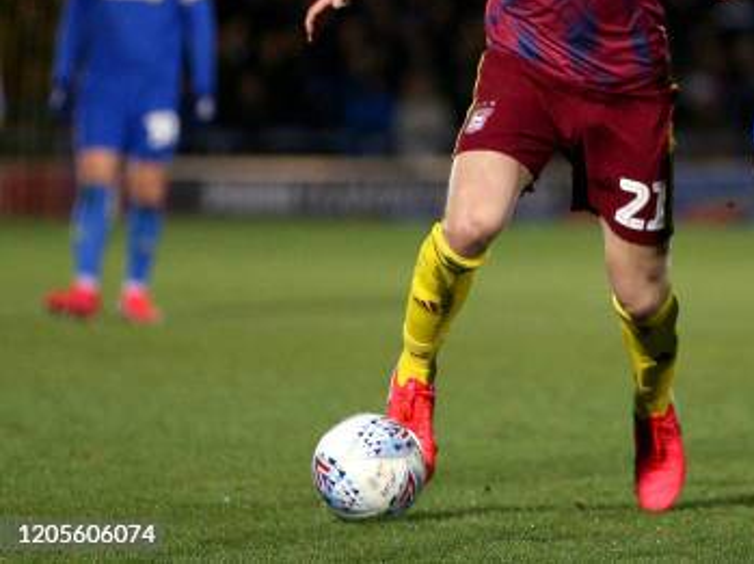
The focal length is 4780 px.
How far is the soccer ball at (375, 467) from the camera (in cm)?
1111.7
